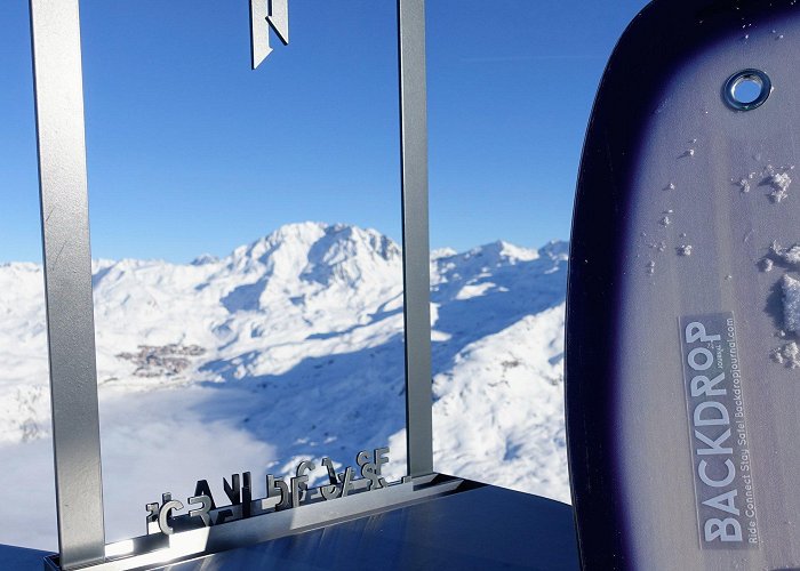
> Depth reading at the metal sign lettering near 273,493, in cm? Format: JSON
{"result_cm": 128.0}
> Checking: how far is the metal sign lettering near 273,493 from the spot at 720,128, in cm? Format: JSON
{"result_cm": 68.0}
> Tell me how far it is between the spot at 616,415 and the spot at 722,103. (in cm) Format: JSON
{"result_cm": 26.0}
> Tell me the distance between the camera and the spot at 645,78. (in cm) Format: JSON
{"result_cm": 89.6}
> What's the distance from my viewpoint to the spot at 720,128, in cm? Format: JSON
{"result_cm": 87.0}
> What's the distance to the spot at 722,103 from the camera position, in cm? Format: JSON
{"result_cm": 87.0}
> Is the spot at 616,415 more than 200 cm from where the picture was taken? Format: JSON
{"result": false}
